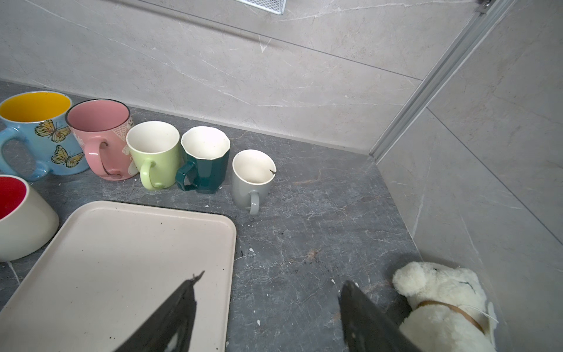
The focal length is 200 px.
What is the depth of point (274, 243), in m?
0.390
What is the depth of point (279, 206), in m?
0.448
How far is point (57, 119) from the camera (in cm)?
30.6
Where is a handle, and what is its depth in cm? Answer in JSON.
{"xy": [255, 198], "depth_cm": 33.5}
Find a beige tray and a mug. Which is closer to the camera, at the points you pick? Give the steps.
Beige tray: pixel (122, 253), depth ≈ 31.4 cm
Mug: pixel (206, 143), depth ≈ 37.5 cm
Compare the depths: 31.4 < 37.5
Answer: beige tray
